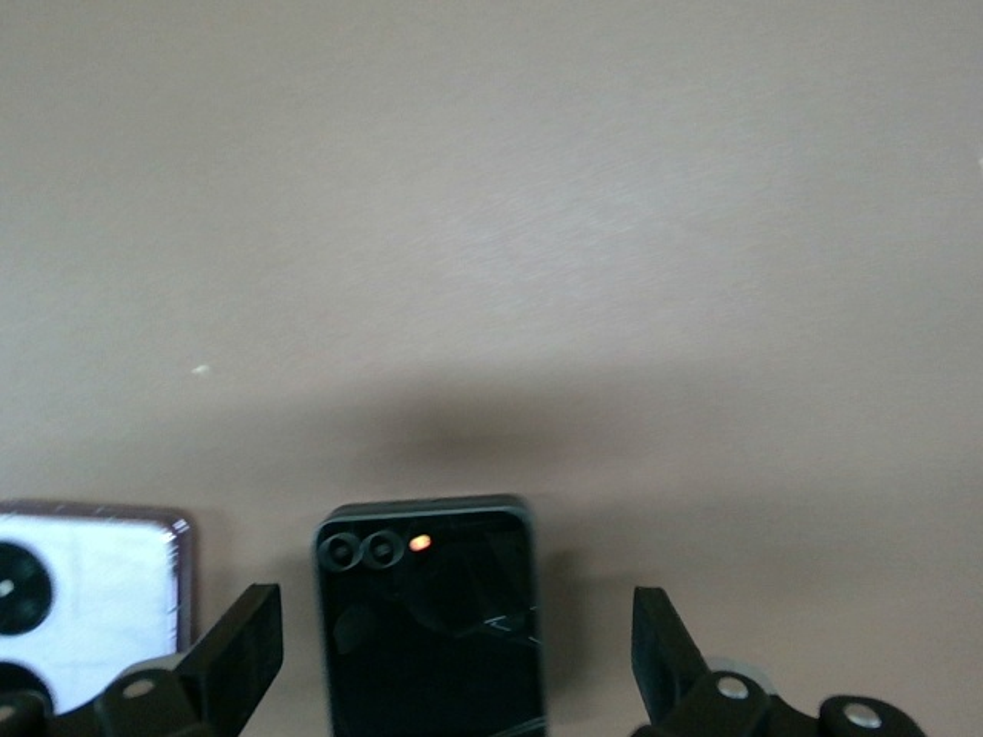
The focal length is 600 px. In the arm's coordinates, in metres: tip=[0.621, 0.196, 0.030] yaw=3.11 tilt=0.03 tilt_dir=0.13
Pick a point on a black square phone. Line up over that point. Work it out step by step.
Black square phone: at (433, 614)
Spot straight below the gripper: (466, 564)
Error right in the image: about -0.010 m
Error up in the image: about -0.017 m
Image right, in the arm's axes = (cos(yaw), sin(yaw)) = (cos(3.11), sin(3.11)) = (-1.000, 0.032)
Image up, in the arm's axes = (-sin(yaw), cos(yaw)) = (-0.032, -1.000)
Move = error right * image right + error up * image up = -0.010 * (-1.000, 0.032) + (-0.017) * (-0.032, -1.000) = (0.011, 0.017) m
Goal = tip + move = (0.621, 0.196) + (0.011, 0.017) = (0.632, 0.213) m
Length of the move = sqrt(0.011^2 + 0.017^2) = 0.02025 m
Lined up before the move (within 0.02 m)? 0.02025 >= 0.02, so no
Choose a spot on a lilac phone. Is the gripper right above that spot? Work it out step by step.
Lilac phone: at (83, 591)
Spot straight below the gripper: (466, 564)
Error right in the image: about -0.125 m
Error up in the image: about -0.009 m
Image right, in the arm's axes = (cos(yaw), sin(yaw)) = (cos(3.11), sin(3.11)) = (-1.000, 0.032)
Image up, in the arm's axes = (-sin(yaw), cos(yaw)) = (-0.032, -1.000)
Move = error right * image right + error up * image up = -0.125 * (-1.000, 0.032) + (-0.009) * (-0.032, -1.000) = (0.125, 0.005) m
Goal = tip + move = (0.621, 0.196) + (0.125, 0.005) = (0.746, 0.201) m
Length of the move = sqrt(0.125^2 + 0.005^2) = 0.125 m
Lined up (within 0.02 m)? 0.125 >= 0.02, so no
